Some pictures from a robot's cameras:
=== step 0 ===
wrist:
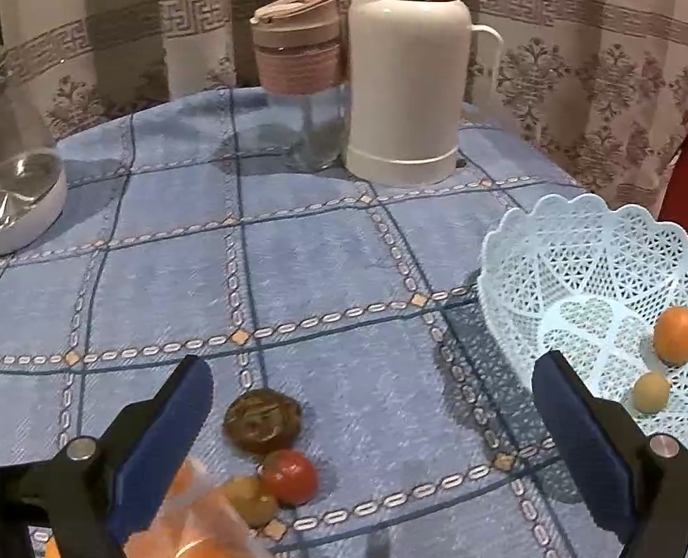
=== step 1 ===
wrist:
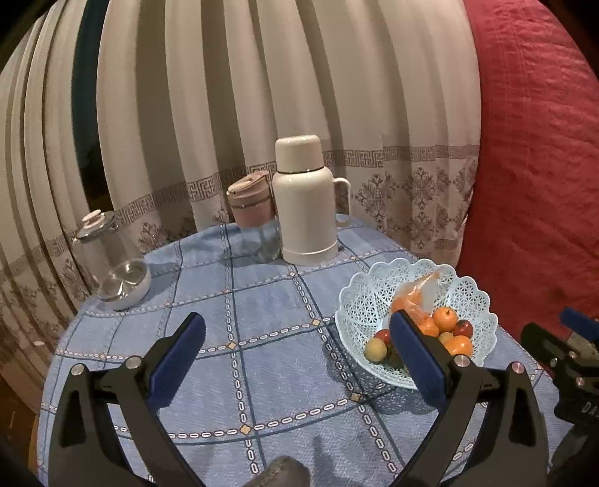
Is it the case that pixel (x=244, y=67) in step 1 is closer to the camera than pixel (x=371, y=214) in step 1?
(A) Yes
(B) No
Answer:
A
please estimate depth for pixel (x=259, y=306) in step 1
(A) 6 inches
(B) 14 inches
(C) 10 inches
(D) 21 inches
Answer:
B
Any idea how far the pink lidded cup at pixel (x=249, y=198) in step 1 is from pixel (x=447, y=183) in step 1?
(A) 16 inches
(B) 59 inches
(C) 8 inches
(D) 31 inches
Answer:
D
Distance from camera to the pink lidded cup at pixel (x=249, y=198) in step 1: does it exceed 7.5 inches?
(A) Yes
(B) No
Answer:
A
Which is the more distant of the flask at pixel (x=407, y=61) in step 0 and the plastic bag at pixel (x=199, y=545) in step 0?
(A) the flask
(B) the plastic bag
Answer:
A
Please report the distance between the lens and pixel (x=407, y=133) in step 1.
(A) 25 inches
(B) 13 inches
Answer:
A
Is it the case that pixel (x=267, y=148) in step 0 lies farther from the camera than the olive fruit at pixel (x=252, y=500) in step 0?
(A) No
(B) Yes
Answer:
B
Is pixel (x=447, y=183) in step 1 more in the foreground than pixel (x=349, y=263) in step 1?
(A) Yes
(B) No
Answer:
B
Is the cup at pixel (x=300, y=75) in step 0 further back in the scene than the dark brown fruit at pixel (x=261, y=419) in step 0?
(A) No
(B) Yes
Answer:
B
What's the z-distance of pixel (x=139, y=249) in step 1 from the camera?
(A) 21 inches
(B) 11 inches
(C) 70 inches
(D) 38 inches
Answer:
A
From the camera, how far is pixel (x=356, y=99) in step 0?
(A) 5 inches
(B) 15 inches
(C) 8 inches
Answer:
B
